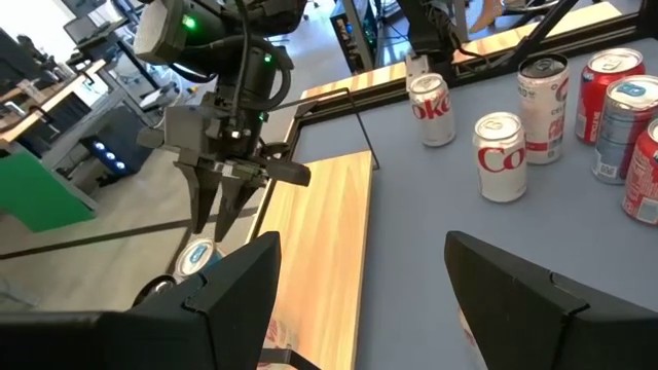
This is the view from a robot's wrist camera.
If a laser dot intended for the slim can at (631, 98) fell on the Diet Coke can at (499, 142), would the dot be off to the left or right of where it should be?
left

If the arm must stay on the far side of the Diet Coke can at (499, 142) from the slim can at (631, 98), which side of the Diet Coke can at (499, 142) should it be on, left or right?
left

